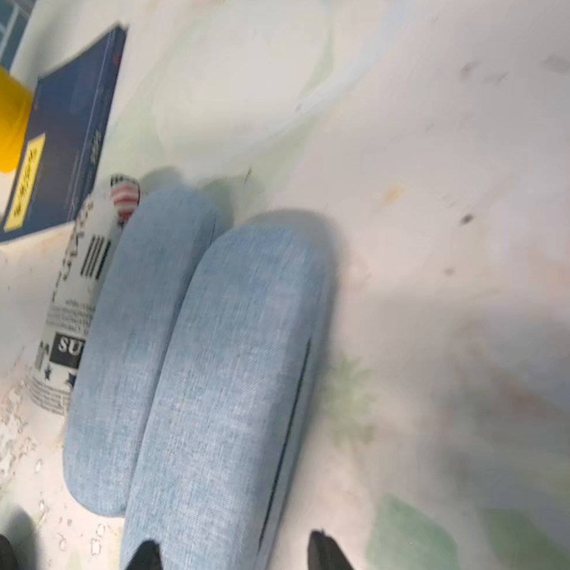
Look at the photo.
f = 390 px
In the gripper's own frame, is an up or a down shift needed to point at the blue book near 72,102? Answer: Move up.
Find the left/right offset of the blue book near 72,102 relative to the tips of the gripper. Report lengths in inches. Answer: Should be 6.1 inches left.
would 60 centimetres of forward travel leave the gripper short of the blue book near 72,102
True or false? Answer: false
